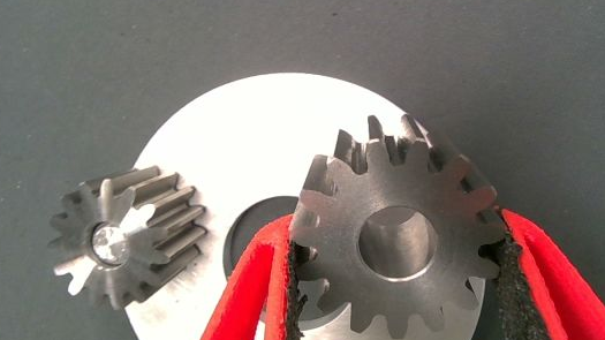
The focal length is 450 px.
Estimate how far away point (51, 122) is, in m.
0.17
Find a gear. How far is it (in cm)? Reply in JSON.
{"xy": [127, 226], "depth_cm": 13.7}
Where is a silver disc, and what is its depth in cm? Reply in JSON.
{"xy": [242, 142], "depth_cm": 16.0}
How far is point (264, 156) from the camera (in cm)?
16.0
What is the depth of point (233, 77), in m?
0.17
